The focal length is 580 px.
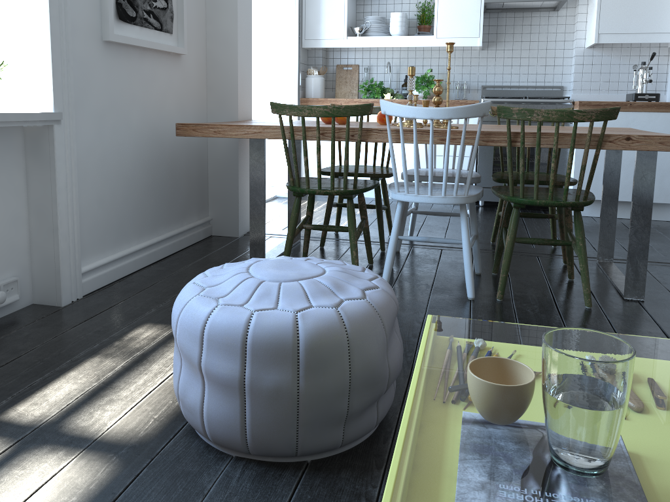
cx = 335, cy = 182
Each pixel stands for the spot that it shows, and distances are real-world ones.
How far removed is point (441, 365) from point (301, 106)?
7.27 meters

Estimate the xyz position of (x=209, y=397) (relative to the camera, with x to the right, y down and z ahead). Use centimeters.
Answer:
(-28, 49, 130)

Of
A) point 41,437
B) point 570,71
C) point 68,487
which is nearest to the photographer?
point 68,487

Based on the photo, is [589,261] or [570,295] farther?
[589,261]

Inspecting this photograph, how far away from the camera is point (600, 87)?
192 inches

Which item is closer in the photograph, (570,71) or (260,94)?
(570,71)

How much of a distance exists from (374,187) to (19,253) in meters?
1.52

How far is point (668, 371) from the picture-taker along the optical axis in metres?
7.19

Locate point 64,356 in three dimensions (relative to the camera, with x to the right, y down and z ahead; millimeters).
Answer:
(-865, 557, 1841)

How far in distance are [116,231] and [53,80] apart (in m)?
0.77

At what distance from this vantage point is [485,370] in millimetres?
804

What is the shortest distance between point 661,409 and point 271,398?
27.2 ft

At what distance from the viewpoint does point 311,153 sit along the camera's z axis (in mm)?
5180

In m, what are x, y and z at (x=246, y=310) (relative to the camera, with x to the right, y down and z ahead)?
(-0.20, 0.29, 1.30)

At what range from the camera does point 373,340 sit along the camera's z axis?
1.32 meters

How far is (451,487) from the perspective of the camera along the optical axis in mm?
9411

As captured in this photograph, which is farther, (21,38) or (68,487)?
(21,38)

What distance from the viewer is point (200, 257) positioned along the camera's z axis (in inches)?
120

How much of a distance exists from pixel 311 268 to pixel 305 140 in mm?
1064

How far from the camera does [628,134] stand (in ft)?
7.46

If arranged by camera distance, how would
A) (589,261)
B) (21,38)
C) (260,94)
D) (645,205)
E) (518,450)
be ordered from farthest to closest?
(260,94), (518,450), (589,261), (645,205), (21,38)

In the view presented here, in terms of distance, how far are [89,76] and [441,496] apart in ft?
30.9

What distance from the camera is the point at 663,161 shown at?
420 cm
